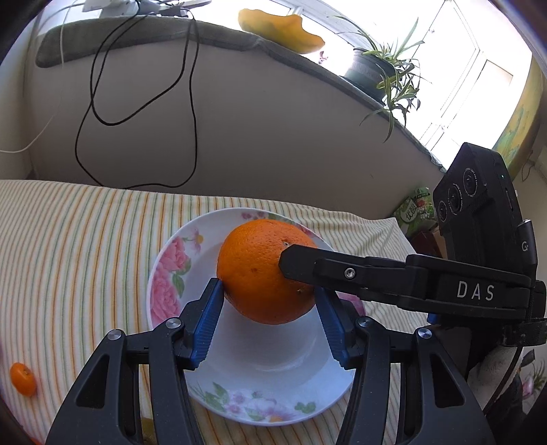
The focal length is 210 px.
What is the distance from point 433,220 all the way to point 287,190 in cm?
61.0

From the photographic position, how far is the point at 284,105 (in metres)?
0.341

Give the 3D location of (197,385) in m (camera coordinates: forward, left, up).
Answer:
(0.087, 0.039, -0.086)

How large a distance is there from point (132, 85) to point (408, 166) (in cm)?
74.3

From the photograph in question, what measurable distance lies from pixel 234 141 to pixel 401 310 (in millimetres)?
401

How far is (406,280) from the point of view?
0.208 ft

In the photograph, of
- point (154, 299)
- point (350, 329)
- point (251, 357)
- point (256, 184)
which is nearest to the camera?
point (350, 329)

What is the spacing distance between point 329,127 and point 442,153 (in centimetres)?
186.9

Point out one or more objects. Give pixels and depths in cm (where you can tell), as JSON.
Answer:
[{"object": "black cable", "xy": [143, 106]}, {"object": "potted plant", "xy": [379, 68]}, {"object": "striped cloth", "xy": [85, 257]}, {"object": "small tangerine", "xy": [22, 378]}, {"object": "white floral plate", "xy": [274, 377], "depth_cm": 12.1}, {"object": "large orange", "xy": [263, 270], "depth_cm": 10.9}]

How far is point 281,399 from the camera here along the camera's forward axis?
0.102 metres

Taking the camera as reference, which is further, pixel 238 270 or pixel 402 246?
pixel 402 246

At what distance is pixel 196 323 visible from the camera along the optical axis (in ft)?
0.245

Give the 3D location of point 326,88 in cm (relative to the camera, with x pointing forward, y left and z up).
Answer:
(32.6, -10.8, 26.4)

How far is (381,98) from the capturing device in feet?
1.188

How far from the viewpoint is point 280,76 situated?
0.961ft

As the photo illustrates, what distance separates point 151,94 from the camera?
0.825 feet

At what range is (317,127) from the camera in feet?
1.294

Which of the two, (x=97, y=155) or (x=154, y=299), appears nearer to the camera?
(x=154, y=299)
